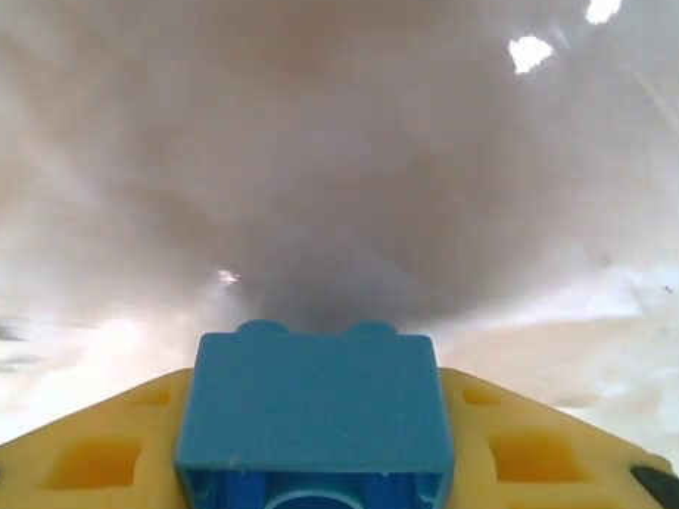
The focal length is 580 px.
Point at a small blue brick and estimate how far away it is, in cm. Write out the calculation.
Location: (314, 431)
Edges: (183, 425), (447, 425)
Size in pixels = 447 - 183 = 264 px
Actual size ≈ 3.2 cm
Distance = focal length × actual size / size in pixels = 580 × 3.2 / 264 = 7.0 cm
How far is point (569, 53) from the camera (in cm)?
7.8
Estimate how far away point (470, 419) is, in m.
0.073
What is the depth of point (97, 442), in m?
0.068
